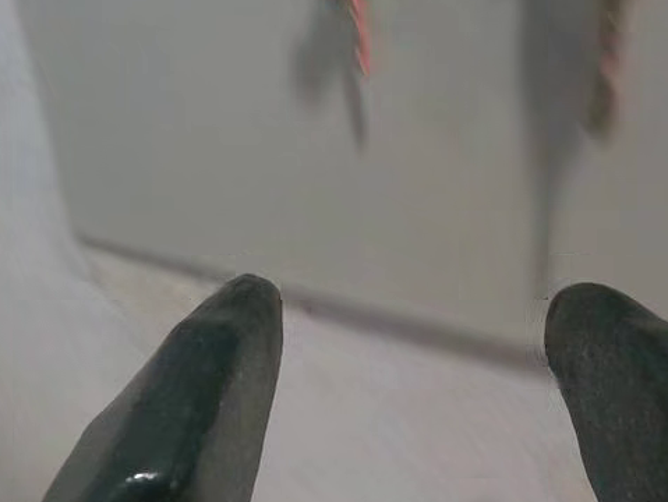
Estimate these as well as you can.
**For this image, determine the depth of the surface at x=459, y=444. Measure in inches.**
~6.5 inches

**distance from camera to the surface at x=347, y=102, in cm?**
~15.0 centimeters

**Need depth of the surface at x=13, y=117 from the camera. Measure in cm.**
~27.0 centimeters

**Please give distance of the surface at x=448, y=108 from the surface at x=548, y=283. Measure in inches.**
~1.9 inches

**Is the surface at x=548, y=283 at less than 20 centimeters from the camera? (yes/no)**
yes

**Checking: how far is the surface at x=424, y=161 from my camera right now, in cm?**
~14.1 centimeters

